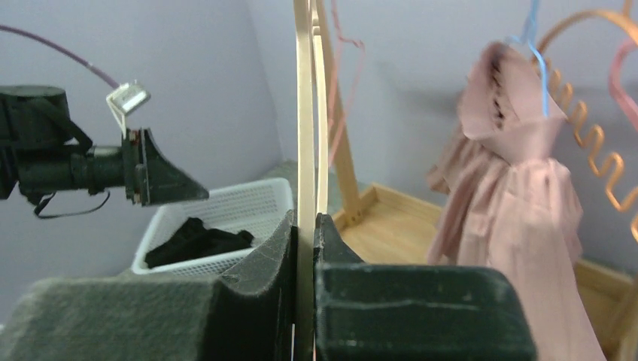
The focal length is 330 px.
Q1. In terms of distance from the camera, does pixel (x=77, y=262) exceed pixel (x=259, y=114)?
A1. No.

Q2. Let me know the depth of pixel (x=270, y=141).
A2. Depth: 44.8 in.

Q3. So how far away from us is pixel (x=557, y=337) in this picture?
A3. Maybe 10.3 in.

